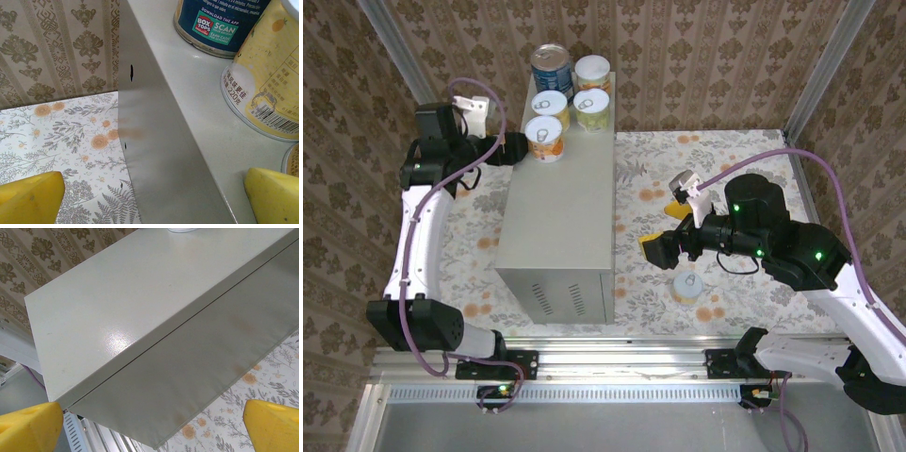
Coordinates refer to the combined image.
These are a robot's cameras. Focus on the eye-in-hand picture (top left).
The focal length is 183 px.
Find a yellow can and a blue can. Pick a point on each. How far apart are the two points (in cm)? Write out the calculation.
Yellow can: at (266, 79), depth ≈ 9.9 cm
Blue can: at (219, 23), depth ≈ 13.0 cm
Offset across the image ≈ 4.8 cm
Depth offset = 13.0 − 9.9 = 3.1 cm
Straight-line distance = √(offset across the image² + depth offset²) = √(4.8² + 3.1²) = 5.7 cm
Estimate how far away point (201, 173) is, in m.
0.104
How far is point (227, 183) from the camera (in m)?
0.093
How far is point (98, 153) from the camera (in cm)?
44.5
